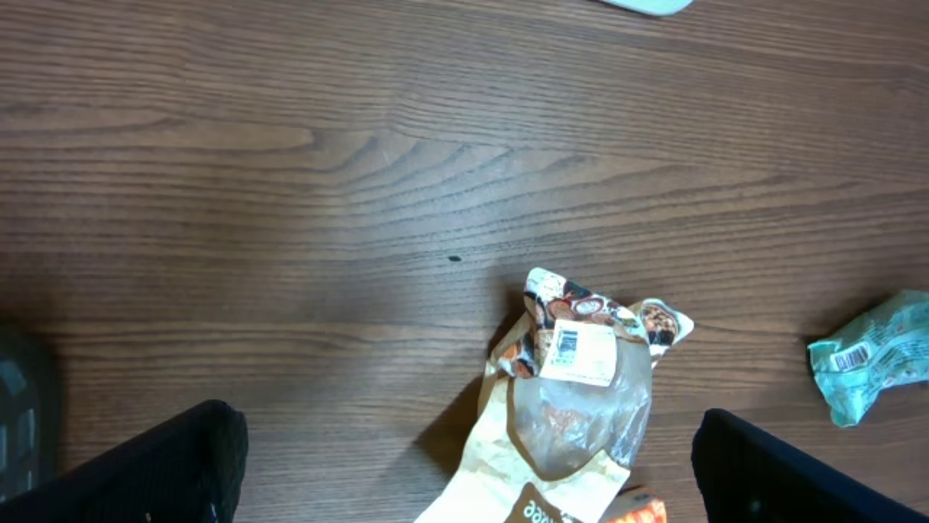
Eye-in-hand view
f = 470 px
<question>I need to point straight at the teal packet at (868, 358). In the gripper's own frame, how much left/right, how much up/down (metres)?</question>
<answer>Right 0.325 metres, down 0.162 metres.</answer>
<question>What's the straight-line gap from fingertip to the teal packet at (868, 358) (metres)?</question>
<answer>Around 0.432 metres.</answer>
